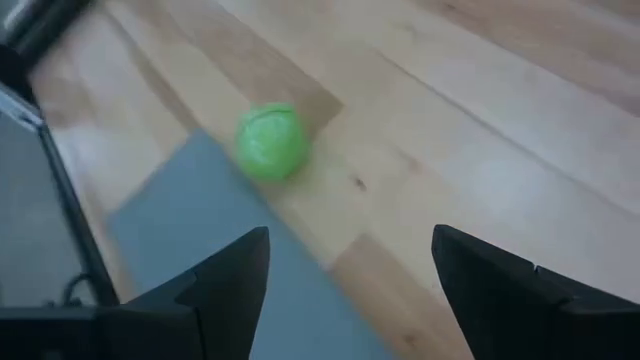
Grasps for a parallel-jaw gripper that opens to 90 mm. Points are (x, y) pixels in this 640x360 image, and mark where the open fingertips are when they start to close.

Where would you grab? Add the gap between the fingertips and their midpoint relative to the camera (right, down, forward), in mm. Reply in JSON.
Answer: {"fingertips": [[252, 193], [316, 112]], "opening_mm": 73, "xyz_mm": [-26, -20, 231]}

